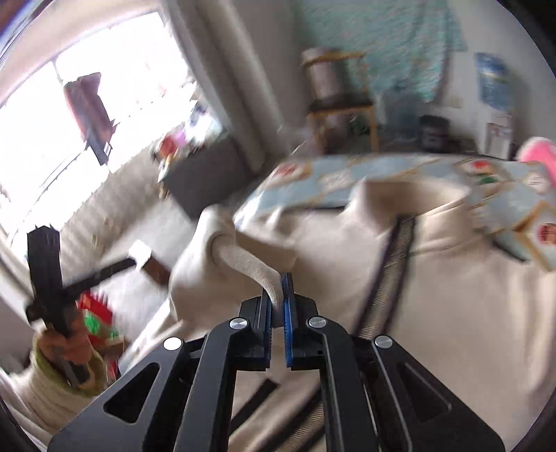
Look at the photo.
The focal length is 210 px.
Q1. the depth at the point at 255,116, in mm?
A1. About 1497 millimetres.

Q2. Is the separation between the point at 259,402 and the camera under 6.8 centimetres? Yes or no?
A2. No.

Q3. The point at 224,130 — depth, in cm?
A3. About 141.2 centimetres.

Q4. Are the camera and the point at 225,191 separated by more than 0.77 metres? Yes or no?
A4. Yes.

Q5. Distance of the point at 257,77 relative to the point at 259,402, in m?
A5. About 1.656 metres.

